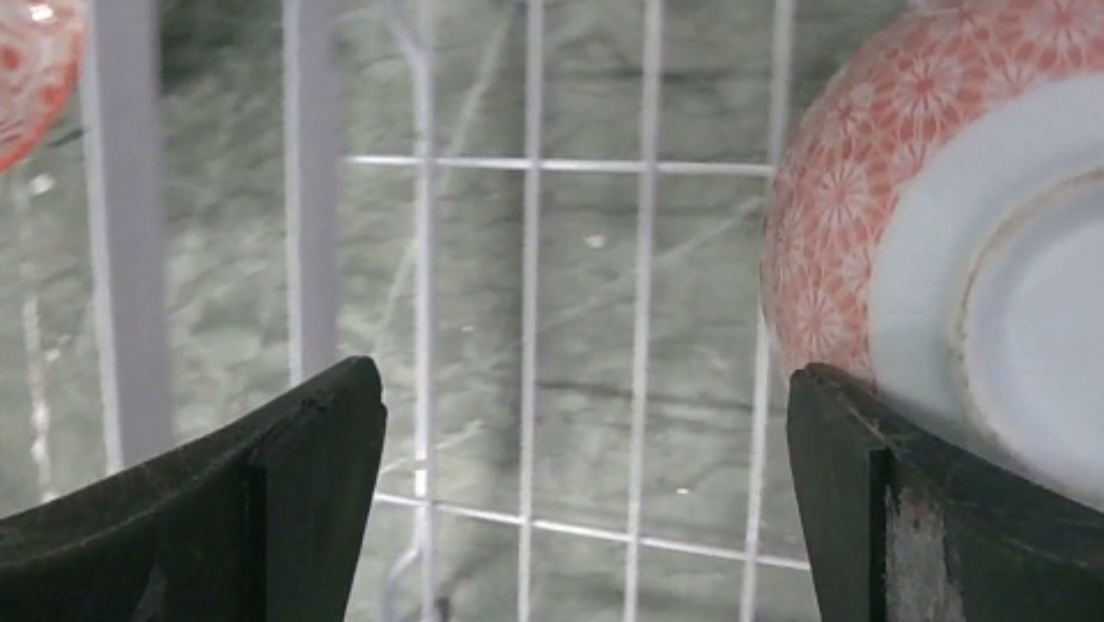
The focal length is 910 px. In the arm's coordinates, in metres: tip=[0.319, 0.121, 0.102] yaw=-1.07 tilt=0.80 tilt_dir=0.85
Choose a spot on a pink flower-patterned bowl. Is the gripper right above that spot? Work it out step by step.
Pink flower-patterned bowl: pixel (1052, 221)
Going straight down, the gripper lands at: (725, 287)
Error right in the image ~ 0.066 m
Error up in the image ~ 0.028 m
Image right, in the arm's axes = (cos(yaw), sin(yaw)) = (cos(-1.07), sin(-1.07)) = (0.480, -0.877)
Image up, in the arm's axes = (-sin(yaw), cos(yaw)) = (0.877, 0.480)
Move = error right * image right + error up * image up = 0.066 * (0.480, -0.877) + 0.028 * (0.877, 0.480) = (0.056, -0.044) m
Target = tip + move = (0.319, 0.121) + (0.056, -0.044) = (0.375, 0.077) m
Length of the move = sqrt(0.056**2 + (-0.044)**2) = 0.071 m
Lined up (within 0.02 m)? 0.071 >= 0.02, so no
